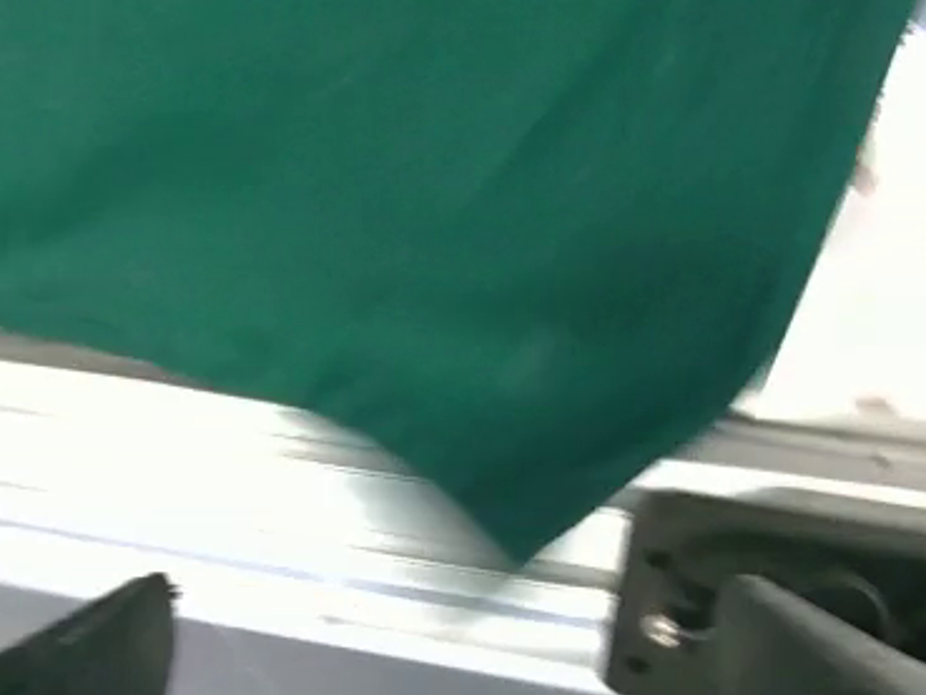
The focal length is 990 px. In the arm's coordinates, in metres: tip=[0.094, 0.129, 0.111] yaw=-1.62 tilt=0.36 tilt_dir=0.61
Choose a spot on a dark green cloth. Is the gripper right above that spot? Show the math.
Dark green cloth: at (452, 159)
Going straight down, the gripper lands at: (546, 318)
Offset right in the picture ≈ -0.022 m
Offset up in the picture ≈ 0.036 m
Picture right, in the arm's axes = (cos(yaw), sin(yaw)) = (cos(-1.62), sin(-1.62)) = (-0.049, -0.999)
Picture up, in the arm's axes = (-sin(yaw), cos(yaw)) = (0.999, -0.049)
Move = offset right × picture right + offset up × picture up = -0.022 × (-0.049, -0.999) + 0.036 × (0.999, -0.049) = (0.037, 0.020) m
Goal = tip + move = (0.094, 0.129) + (0.037, 0.020) = (0.131, 0.149) m
Length of the move = √(0.037² + 0.020²) = 0.042 m
Lined up (within 0.02 m)? 0.042 ≥ 0.02, so no
